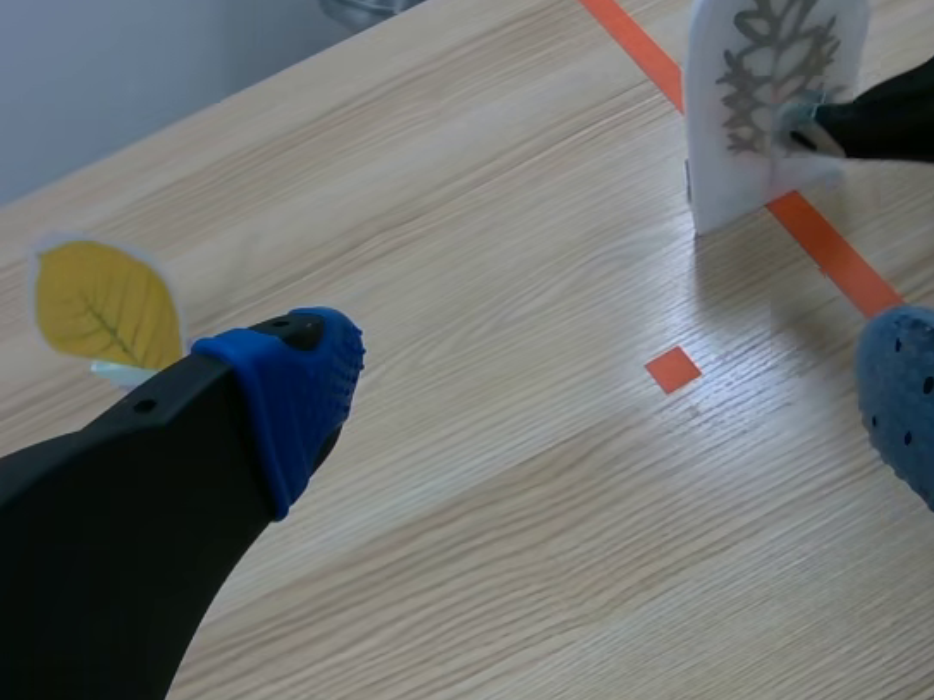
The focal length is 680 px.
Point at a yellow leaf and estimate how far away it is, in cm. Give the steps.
Pixel: (105, 308)
Opposite edges: (35, 289), (179, 316)
Apparent size = sqrt((179 - 35)^2 + (316 - 289)^2) = 147 px
Physical size: about 7.0 cm
Distance from the camera = focal length * physical size / apparent size = 680 * 7.0 / 147 = 32.4 cm
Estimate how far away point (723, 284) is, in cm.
34.7
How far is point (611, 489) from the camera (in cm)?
30.5
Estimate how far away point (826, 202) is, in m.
0.360
